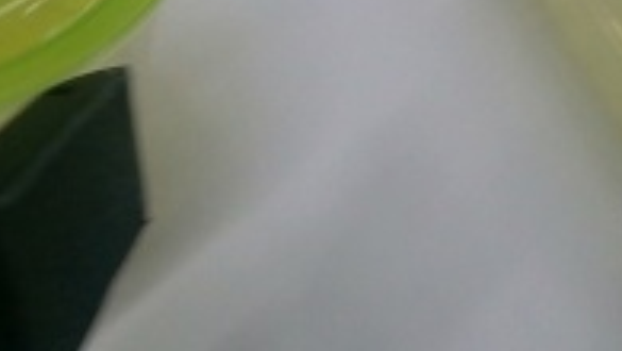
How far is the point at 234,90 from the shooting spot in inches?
7.43

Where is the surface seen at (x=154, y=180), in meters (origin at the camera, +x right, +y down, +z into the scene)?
(-0.038, 0.001, 0.173)

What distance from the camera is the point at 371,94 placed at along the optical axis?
194mm

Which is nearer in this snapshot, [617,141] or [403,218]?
[403,218]

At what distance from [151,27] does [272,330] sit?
0.305ft

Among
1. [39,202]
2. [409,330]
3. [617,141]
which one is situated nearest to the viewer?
[39,202]

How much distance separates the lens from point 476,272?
0.17m

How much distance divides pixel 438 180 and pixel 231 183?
0.05 metres

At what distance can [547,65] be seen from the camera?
20.8 cm

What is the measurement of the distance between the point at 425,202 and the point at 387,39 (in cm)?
5.5

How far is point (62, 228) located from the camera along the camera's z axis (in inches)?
3.18

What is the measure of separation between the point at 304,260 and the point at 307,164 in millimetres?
27

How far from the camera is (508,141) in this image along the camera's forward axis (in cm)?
19.2

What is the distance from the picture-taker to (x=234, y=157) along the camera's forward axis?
0.18 meters

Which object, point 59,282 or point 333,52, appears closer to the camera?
point 59,282

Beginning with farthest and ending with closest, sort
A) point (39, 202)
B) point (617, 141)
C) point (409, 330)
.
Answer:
point (617, 141)
point (409, 330)
point (39, 202)

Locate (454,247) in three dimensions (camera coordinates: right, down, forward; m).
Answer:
(0.036, 0.018, 0.173)

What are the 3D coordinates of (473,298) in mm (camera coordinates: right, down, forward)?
(39, 29, 167)

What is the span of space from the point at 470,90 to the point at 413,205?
0.04 meters

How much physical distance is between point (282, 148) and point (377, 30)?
52mm

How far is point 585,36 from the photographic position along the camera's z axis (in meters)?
0.22

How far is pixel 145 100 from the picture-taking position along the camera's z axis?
0.602ft

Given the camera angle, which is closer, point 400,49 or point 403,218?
point 403,218
